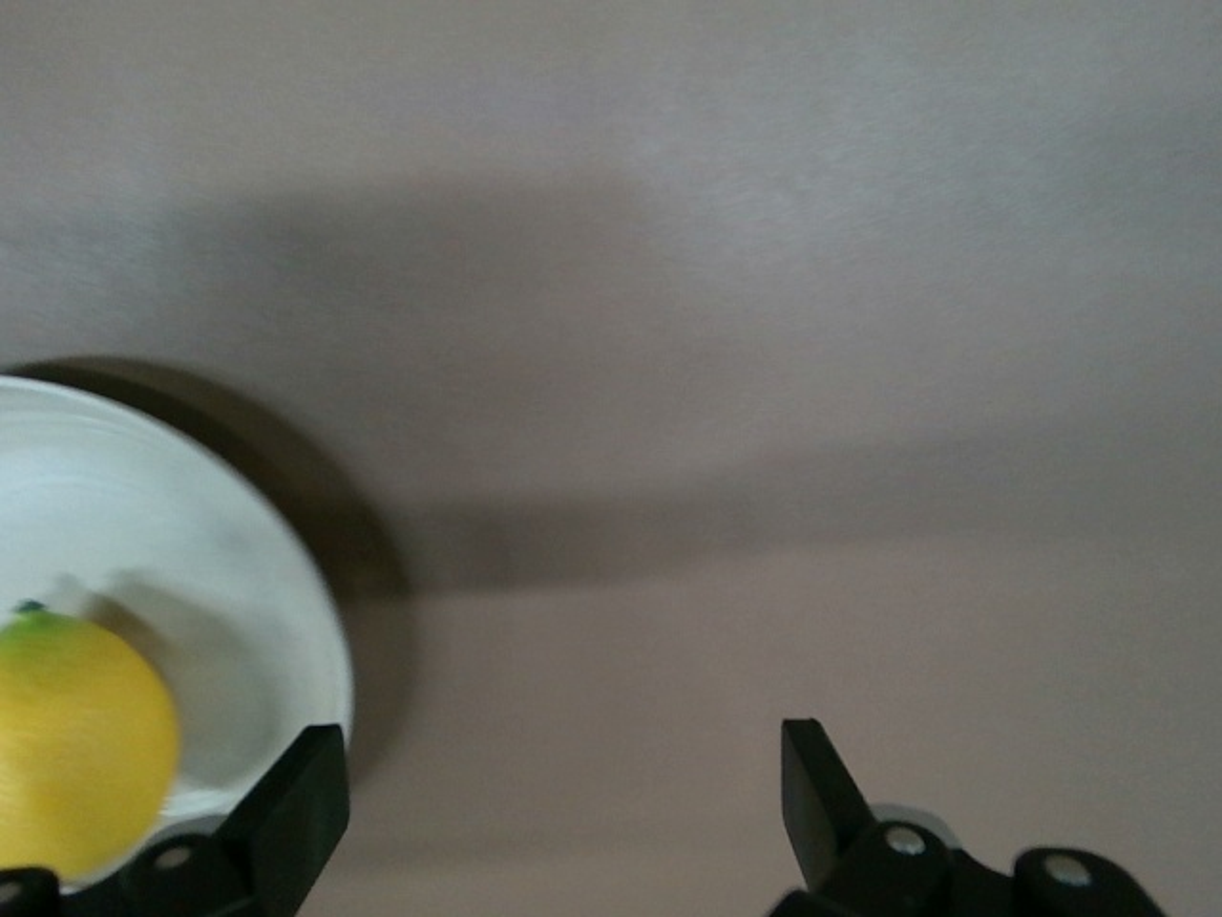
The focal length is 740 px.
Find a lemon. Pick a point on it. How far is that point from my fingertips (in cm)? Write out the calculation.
Where the fingertips would meet: pixel (567, 730), depth ≈ 16.4 cm
Lemon: pixel (79, 738), depth ≈ 21.4 cm
Forward = object depth − fingertip depth = 21.4 − 16.4 = 5.0 cm
Right of the fingertips ≈ -14.6 cm
Down from the fingertips ≈ 2.1 cm
Total distance = √(forward² + right² + down²) = √(5.0² + (-14.6)² + 2.1²) = 15.6 cm
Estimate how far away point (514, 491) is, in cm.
26.0
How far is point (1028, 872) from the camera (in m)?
0.097
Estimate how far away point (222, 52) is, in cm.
21.6
